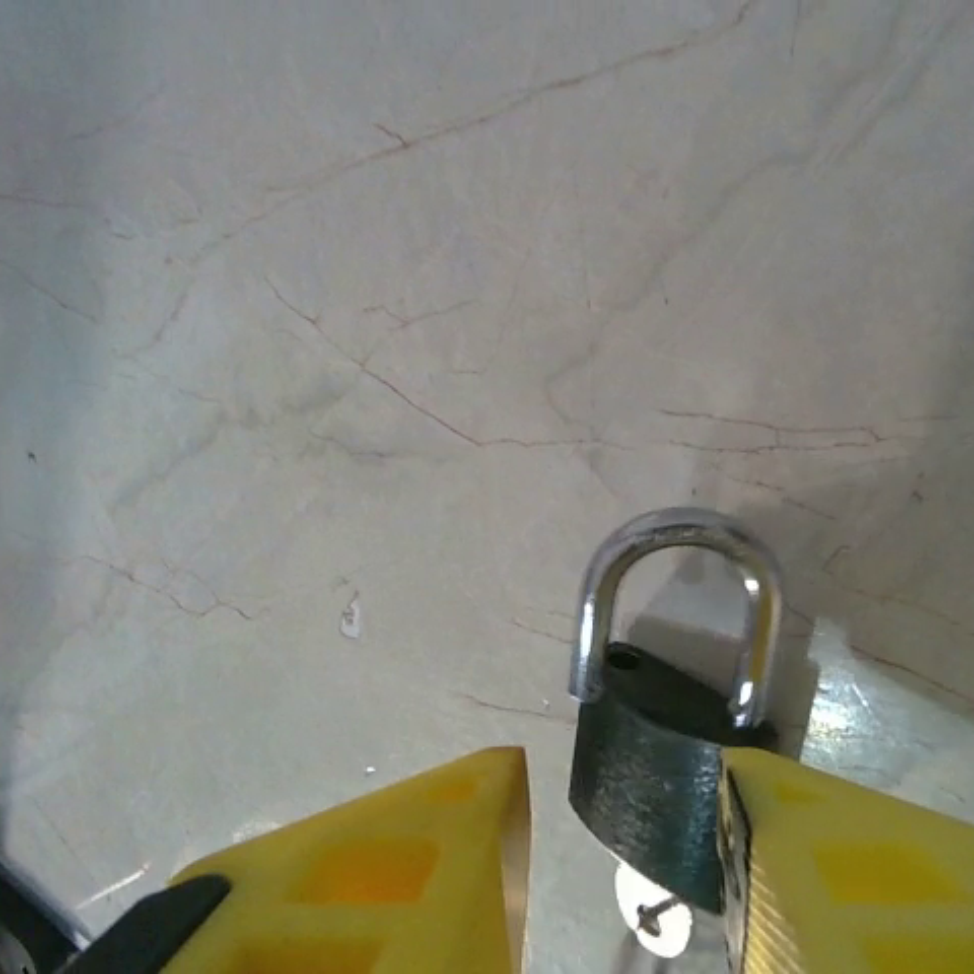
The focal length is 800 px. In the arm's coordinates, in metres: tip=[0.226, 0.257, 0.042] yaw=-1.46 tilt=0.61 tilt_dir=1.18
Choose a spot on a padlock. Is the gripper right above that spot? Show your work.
Padlock: pixel (650, 802)
Spot straight below the gripper: (678, 739)
Gap right in the image ≈ -0.003 m
Gap up in the image ≈ -0.010 m
Image right, in the arm's axes = (cos(yaw), sin(yaw)) = (cos(-1.46), sin(-1.46)) = (0.111, -0.994)
Image up, in the arm's axes = (-sin(yaw), cos(yaw)) = (0.994, 0.111)
Move = gap right * image right + gap up * image up = -0.003 * (0.111, -0.994) + (-0.010) * (0.994, 0.111) = (-0.010, 0.002) m
Target = tip + move = (0.226, 0.257) + (-0.010, 0.002) = (0.216, 0.259) m
Distance to move = sqrt((-0.010)^2 + 0.002^2) = 0.010 m
Lined up (within 0.02 m)? 0.010 < 0.02, so yes
